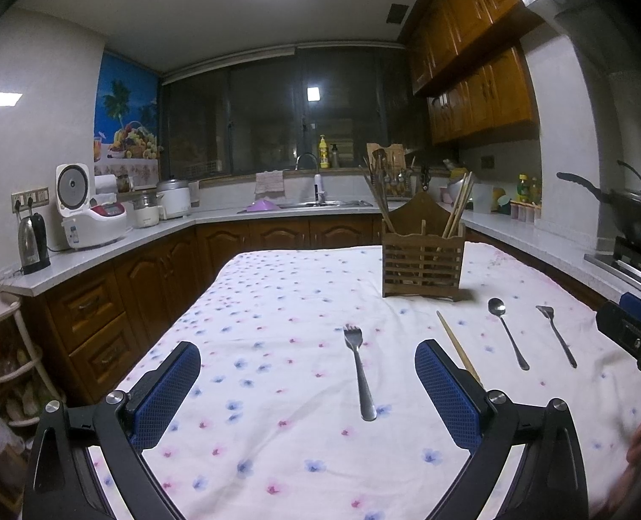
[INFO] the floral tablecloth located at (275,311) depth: 0.420 m
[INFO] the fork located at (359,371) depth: 0.275 m
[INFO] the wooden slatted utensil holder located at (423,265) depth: 0.429 m
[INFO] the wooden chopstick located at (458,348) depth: 0.295 m
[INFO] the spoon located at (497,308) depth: 0.365 m
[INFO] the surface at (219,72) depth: 1.823 m
